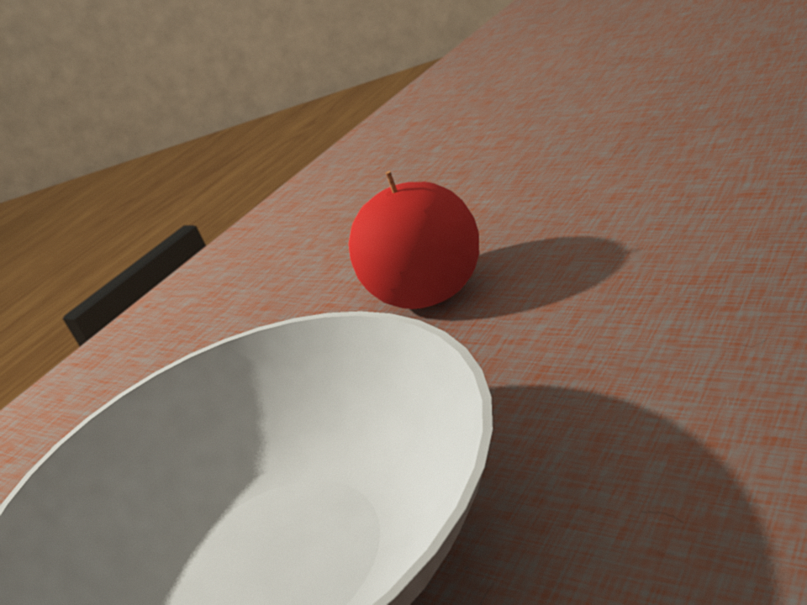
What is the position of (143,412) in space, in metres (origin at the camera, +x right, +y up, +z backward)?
(-0.104, -0.044, -0.343)

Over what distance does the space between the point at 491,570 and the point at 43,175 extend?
357.8 cm

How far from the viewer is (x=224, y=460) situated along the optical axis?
13.50 inches

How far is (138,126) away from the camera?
132.50 inches

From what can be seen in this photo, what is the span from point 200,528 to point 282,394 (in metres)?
0.06

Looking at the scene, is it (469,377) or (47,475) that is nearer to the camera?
(469,377)

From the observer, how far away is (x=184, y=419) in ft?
1.14

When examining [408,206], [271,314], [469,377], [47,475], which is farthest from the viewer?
[271,314]

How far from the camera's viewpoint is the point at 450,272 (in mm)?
391

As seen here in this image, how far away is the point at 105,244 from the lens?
2.64 m

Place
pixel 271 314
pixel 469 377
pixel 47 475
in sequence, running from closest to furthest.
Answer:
pixel 469 377
pixel 47 475
pixel 271 314

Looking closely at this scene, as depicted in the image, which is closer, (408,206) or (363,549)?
(363,549)

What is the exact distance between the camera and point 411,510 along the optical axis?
0.957 ft

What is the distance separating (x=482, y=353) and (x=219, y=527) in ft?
0.42

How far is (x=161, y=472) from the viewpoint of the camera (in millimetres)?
337

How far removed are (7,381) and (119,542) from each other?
1.89 metres

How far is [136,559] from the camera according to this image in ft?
1.03

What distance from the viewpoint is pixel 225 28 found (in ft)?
10.42

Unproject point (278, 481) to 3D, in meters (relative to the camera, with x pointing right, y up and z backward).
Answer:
(-0.048, -0.069, -0.333)

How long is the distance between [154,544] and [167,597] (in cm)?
2.6

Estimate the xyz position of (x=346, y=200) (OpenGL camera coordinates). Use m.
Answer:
(-0.038, 0.068, -0.575)

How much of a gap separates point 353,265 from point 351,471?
4.60 inches
